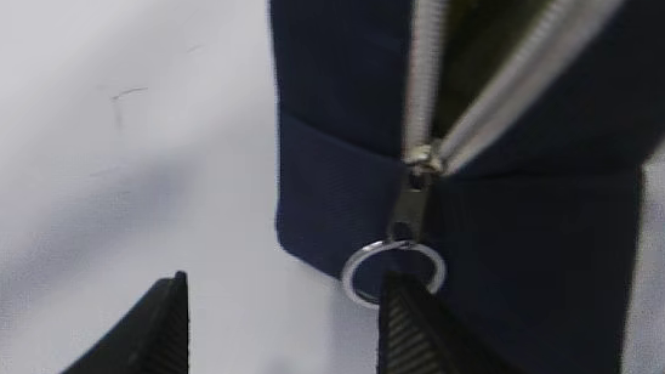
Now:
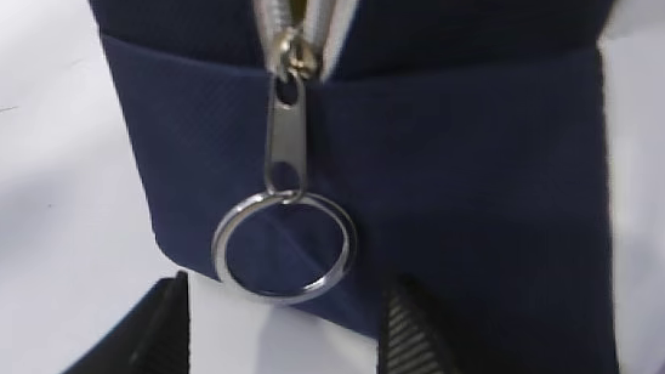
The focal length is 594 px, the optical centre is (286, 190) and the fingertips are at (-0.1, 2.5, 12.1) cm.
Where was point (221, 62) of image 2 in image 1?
[370, 148]
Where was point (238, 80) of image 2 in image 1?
[379, 164]
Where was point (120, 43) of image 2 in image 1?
[293, 120]
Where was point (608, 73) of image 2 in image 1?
[646, 187]
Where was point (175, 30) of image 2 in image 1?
[340, 123]
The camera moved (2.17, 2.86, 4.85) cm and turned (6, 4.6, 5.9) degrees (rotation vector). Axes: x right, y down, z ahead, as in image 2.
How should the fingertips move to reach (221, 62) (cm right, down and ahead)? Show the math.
In image 1: (370, 148)
Lens distortion: small
Without the rotation = (370, 148) rotated by (-6, -4.6, -5.9) degrees = (320, 204)
Disparity in y = 204 - 62 = 142 px
Pixels from centre = 204 - 190 = 14 px
Depth = (focal length * move down - pixels from centre * move ahead) / disparity = (594 * 2.86 - 14 * 4.85) / 142 = (1698.84 - 67.9) / 142 = 1630.94 / 142 = 11.5 cm
Right of the camera = (x - centre x) * depth / focal length = (221 - 286) * 11.5 / 594 = -1.3 cm
Down from the camera = (y - centre y) * depth / focal length = (62 - 190) * 11.5 / 594 = -2.5 cm
Offset = (right, down, depth) - fingertips = (-1.3, -2.5, 11.5) - (-0.1, 2.5, 12.1) = (-1.2, -5.0, -0.6) cm
Between the fingers? no
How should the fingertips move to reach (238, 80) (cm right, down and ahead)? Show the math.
In image 1: (379, 164)
Lens distortion: small
Without the rotation = (379, 164) rotated by (-6, -4.6, -5.9) degrees = (331, 219)
Disparity in y = 219 - 80 = 139 px
Pixels from centre = 219 - 190 = 29 px
Depth = (focal length * move down - pixels from centre * move ahead) / disparity = (594 * 2.86 - 29 * 4.85) / 139 = (1698.84 - 140.65) / 139 = 1558.19 / 139 = 11.2 cm
Right of the camera = (x - centre x) * depth / focal length = (238 - 286) * 11.2 / 594 = -0.9 cm
Down from the camera = (y - centre y) * depth / focal length = (80 - 190) * 11.2 / 594 = -2.1 cm
Offset = (right, down, depth) - fingertips = (-0.9, -2.1, 11.2) - (-0.1, 2.5, 12.1) = (-0.8, -4.6, -0.9) cm
Between the fingers? no
